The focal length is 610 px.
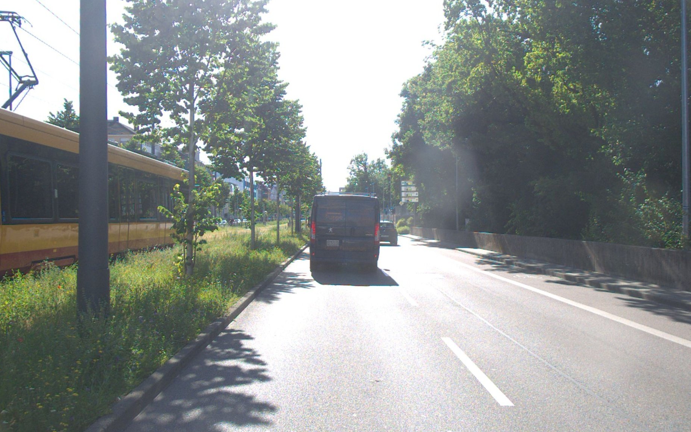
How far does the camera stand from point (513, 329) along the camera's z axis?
868cm

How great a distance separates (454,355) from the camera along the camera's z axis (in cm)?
702

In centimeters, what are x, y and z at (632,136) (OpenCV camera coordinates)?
(781, -205, 1650)

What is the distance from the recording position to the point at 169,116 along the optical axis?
12447 mm

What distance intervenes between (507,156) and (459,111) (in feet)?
11.3

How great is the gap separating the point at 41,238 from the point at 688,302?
42.0ft

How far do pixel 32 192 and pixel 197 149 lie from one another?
3476mm

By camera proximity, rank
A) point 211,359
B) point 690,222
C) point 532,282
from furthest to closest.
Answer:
point 532,282
point 690,222
point 211,359

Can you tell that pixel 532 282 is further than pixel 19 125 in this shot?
Yes

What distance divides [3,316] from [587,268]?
51.2 feet

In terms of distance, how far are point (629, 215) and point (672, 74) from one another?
12.9 ft

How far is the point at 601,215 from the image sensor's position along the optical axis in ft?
66.2

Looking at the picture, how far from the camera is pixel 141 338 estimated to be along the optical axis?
6184mm

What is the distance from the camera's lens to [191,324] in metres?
7.25

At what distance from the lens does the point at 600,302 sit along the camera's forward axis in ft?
38.1

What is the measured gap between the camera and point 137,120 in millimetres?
12390

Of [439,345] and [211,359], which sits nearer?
[211,359]

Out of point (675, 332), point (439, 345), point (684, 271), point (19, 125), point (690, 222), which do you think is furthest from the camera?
point (690, 222)

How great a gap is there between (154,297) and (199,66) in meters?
4.74

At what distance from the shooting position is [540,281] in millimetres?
15751

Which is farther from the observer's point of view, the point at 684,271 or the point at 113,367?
the point at 684,271

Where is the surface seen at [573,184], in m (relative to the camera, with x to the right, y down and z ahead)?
(7.76, -1.01, 20.66)

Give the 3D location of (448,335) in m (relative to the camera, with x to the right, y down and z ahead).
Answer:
(1.40, 1.55, 8.26)
